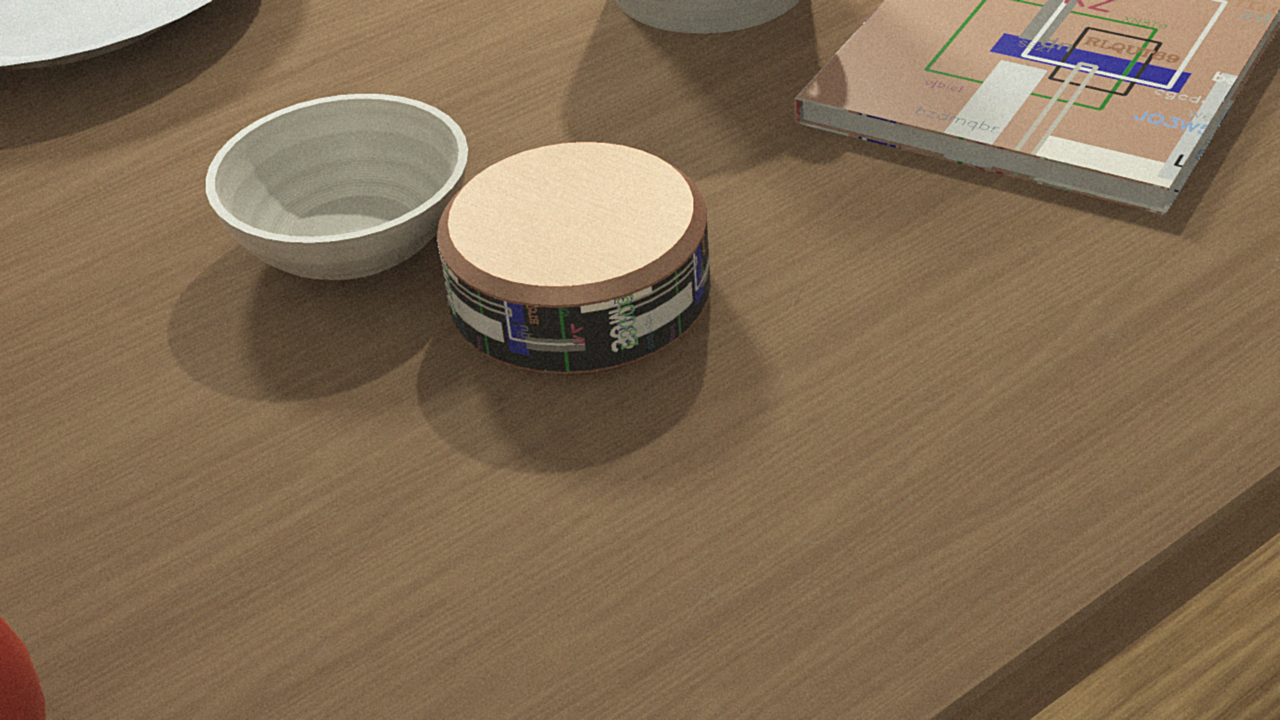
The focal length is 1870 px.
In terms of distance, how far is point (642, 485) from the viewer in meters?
0.539

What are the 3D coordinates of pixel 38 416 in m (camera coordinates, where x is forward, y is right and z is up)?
(0.582, -0.187, -0.018)

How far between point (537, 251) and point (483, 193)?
38mm

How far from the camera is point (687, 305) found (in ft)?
1.900

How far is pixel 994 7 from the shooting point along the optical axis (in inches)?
27.95

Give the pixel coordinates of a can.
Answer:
(575,258)

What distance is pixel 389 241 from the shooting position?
1.951ft

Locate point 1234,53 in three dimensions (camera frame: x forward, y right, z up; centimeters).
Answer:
(67.3, 21.4, 11.0)

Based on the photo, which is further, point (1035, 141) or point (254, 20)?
point (254, 20)

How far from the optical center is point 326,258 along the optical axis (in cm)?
59.3

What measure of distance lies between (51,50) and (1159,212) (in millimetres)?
435

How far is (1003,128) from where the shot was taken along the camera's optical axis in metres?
0.647

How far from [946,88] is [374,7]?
0.244m

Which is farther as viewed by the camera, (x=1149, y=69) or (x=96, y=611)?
(x=1149, y=69)

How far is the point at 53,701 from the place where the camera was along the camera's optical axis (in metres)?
0.492

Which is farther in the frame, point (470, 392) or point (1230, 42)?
point (1230, 42)

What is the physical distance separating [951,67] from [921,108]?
0.097ft

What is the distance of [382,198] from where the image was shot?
0.653 m
